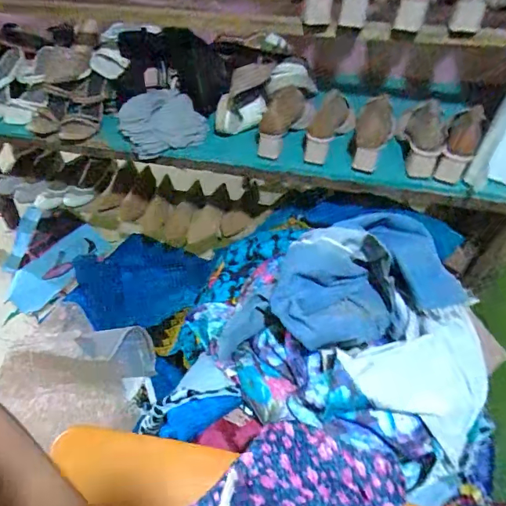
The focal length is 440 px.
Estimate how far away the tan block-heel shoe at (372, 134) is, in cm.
93.8
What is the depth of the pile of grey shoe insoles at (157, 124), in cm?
103.6
